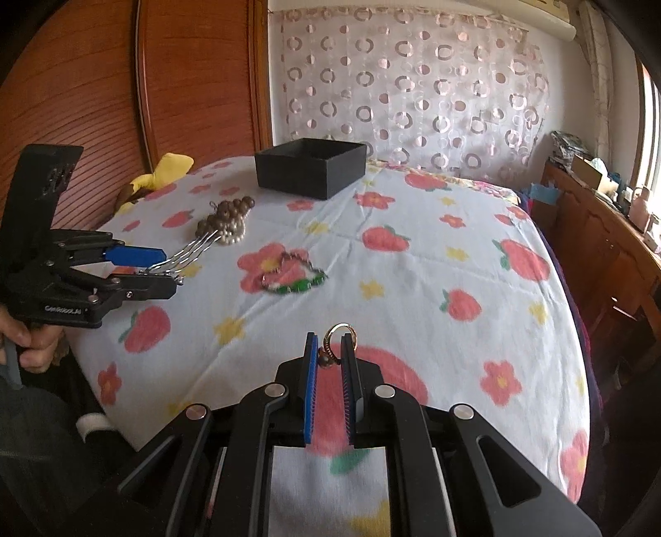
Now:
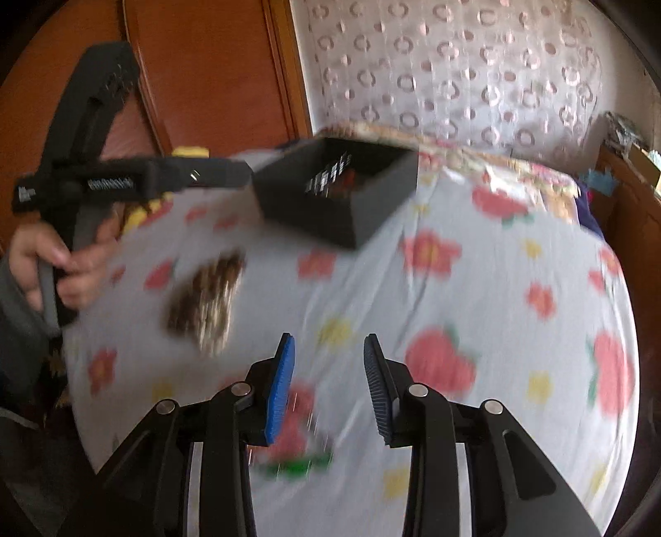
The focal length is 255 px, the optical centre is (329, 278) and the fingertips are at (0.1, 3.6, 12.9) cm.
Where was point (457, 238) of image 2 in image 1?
[392, 195]
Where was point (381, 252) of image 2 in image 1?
[342, 199]
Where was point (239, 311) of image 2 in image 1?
[251, 224]
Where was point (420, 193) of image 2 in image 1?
[367, 176]
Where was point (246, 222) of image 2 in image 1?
[246, 188]
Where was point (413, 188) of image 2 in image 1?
[363, 174]
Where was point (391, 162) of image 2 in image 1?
[351, 149]
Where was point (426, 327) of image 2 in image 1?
[374, 225]
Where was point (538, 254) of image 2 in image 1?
[452, 203]
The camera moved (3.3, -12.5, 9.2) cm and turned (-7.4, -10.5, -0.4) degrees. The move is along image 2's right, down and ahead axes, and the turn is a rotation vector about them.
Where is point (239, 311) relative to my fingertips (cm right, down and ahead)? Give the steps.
In image 1: (251, 224)
Lens distortion: small
With the camera's turn undone = (251, 224) rotated by (7.4, 10.5, 0.4) degrees = (299, 191)
Shift in y = 191 - 311 = -120 px
Pixels from centre = 191 - 278 = -87 px
Depth = (focal length * move down - pixels from centre * move ahead) / shift = (255 * (-12.5) - (-87) * 9.2) / (-120) = (-3187.5 - (-800.4)) / (-120) = -2387.1 / (-120) = 19.9 cm
Right of the camera ~ -7.4 cm
Down from the camera ~ 2.7 cm
From the fingertips = (right, down, depth) - fingertips = (-7.4, 2.7, 19.9) - (0.1, 3.6, 12.9) = (-7.5, -0.9, 7.0) cm
Would the fingertips close on that exact spot? no
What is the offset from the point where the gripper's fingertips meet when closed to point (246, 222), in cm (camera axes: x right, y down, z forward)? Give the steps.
In image 1: (246, 188)
Lens distortion: too large to triangulate
Estimated depth ~ 27.7 cm
Right of the camera ~ -9.5 cm
Down from the camera ~ -6.5 cm
From the fingertips = (right, down, depth) - fingertips = (-9.5, -6.5, 27.7) - (0.1, 3.6, 12.9) = (-9.6, -10.1, 14.8) cm
Would the fingertips close on that exact spot? no
